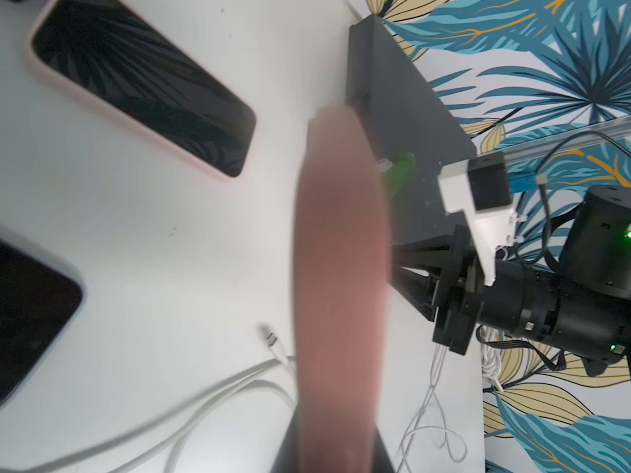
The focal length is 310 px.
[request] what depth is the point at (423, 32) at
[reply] 497mm
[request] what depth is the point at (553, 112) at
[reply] 660mm
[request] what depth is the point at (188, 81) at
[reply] 248mm
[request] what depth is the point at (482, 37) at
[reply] 495mm
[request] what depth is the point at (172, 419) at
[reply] 227mm
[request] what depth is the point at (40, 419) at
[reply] 179mm
